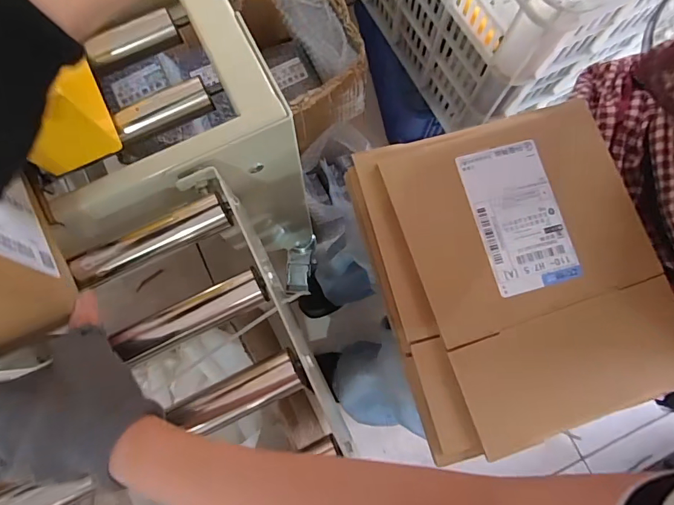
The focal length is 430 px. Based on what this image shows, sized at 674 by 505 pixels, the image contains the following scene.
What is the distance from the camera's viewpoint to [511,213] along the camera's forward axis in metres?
0.381

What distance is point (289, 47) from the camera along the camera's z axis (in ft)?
2.365

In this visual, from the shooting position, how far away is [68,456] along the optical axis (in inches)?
9.83

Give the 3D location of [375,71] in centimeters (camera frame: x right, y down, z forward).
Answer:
(8.2, -39.4, 94.5)

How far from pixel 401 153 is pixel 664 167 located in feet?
0.752

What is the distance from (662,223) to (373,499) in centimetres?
36.5

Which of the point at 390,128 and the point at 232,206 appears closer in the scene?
the point at 232,206

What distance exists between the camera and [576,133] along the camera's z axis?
1.298ft

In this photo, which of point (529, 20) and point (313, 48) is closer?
point (529, 20)

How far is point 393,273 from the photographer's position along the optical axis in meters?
0.382

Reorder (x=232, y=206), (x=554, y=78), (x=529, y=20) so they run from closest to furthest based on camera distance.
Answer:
(x=232, y=206) → (x=529, y=20) → (x=554, y=78)

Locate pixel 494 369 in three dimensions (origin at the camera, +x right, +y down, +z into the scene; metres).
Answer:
(0.127, 0.095, 0.351)

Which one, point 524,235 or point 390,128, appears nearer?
point 524,235

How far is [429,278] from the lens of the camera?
0.368 m

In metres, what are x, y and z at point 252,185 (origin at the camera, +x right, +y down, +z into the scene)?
(-0.087, -0.068, 0.442)

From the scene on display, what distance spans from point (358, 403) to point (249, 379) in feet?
1.230

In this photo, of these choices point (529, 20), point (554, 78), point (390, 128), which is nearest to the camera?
point (529, 20)

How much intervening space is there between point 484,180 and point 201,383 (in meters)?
0.454

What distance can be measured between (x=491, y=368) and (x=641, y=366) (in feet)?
0.435

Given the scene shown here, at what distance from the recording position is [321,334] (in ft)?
2.792

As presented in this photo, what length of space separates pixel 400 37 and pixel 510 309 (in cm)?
60.4

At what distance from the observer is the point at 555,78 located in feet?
2.045

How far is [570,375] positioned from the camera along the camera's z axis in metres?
0.363
